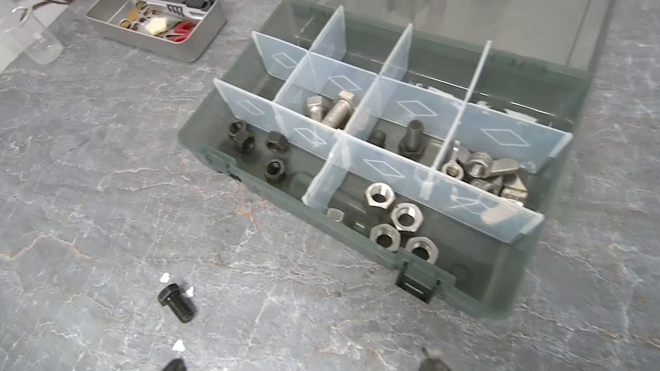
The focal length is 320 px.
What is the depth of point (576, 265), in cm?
23.9
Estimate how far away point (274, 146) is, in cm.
32.2
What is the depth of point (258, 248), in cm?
29.6
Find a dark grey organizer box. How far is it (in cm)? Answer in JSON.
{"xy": [210, 137], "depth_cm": 33.4}
